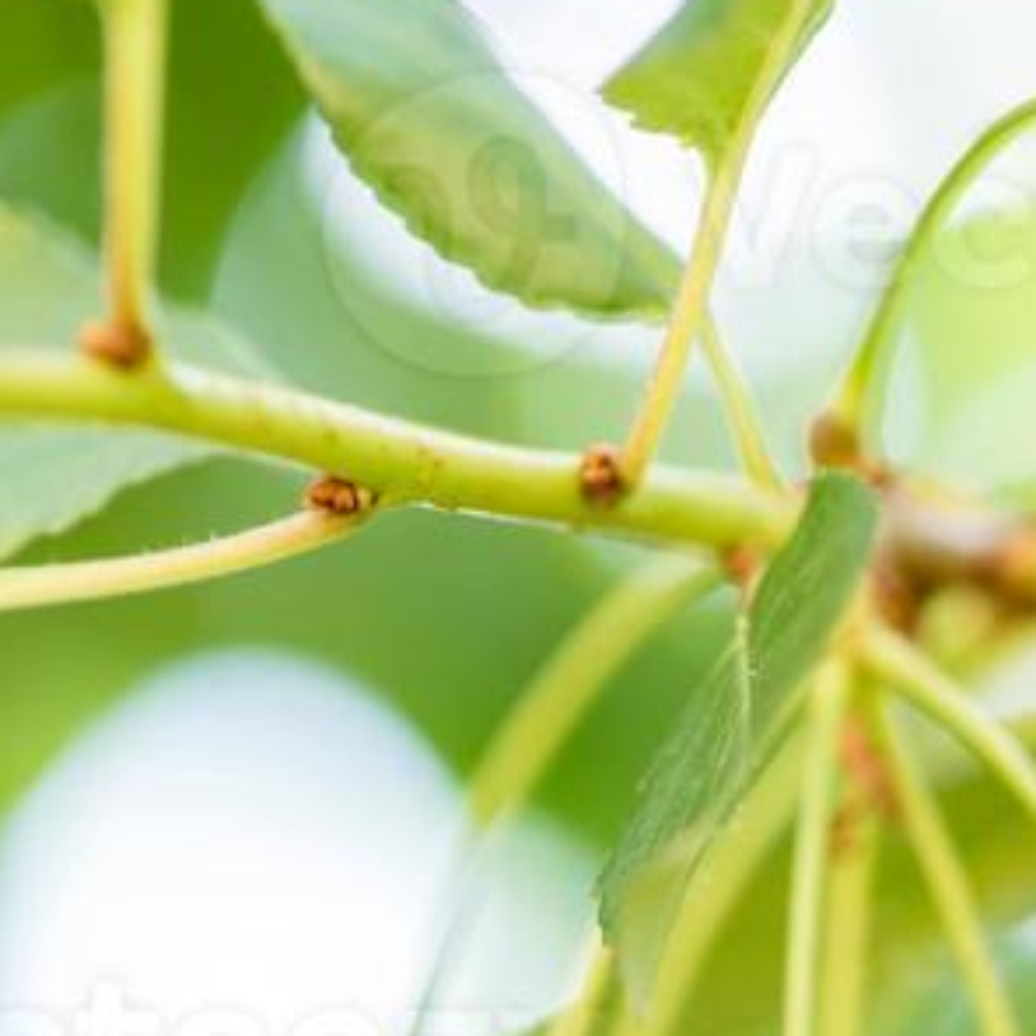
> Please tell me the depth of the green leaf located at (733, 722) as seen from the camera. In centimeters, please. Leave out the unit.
25.0
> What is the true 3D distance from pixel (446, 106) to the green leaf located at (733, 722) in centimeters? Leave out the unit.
3.8
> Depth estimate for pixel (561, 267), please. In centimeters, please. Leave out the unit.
26.9
